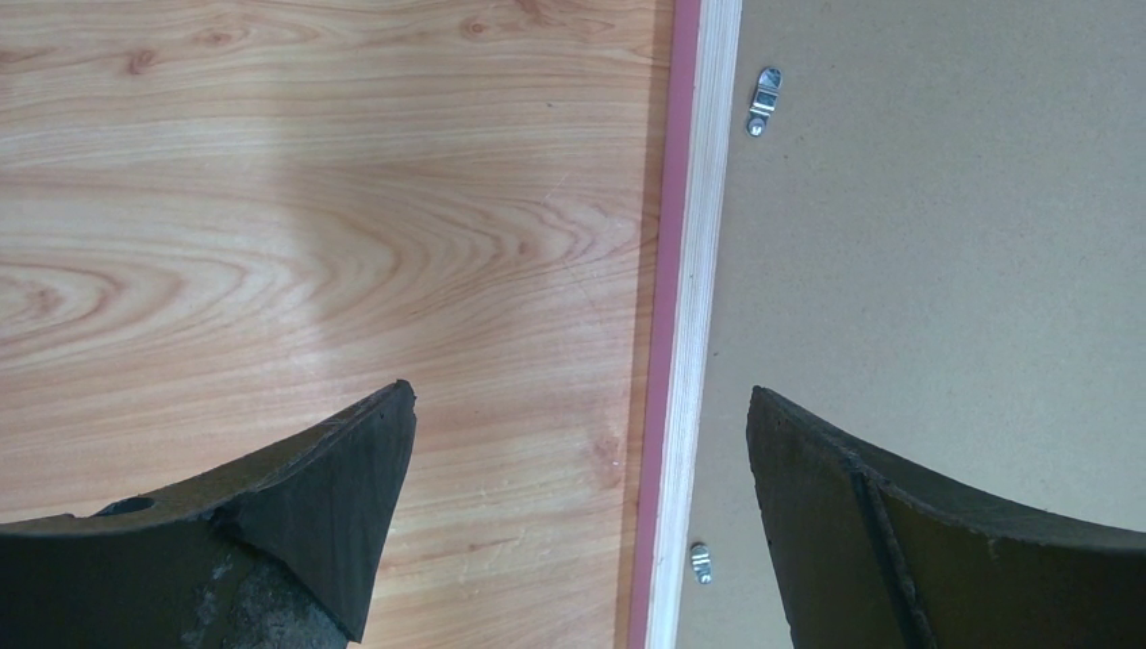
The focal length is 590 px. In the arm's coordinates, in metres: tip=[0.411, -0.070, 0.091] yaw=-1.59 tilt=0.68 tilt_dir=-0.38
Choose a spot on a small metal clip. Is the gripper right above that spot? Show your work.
Small metal clip: at (761, 108)
Going straight down, the gripper lands at: (521, 322)
Gap right in the image ≈ 0.092 m
Gap up in the image ≈ 0.081 m
Image right, in the arm's axes = (cos(yaw), sin(yaw)) = (cos(-1.59), sin(-1.59)) = (-0.019, -1.000)
Image up, in the arm's axes = (-sin(yaw), cos(yaw)) = (1.000, -0.019)
Move = gap right * image right + gap up * image up = 0.092 * (-0.019, -1.000) + 0.081 * (1.000, -0.019) = (0.079, -0.094) m
New position = tip + move = (0.411, -0.070) + (0.079, -0.094) = (0.490, -0.164) m
Length of the move = sqrt(0.079^2 + (-0.094)^2) = 0.123 m
Lined up (within 0.02 m)? 0.123 >= 0.02, so no
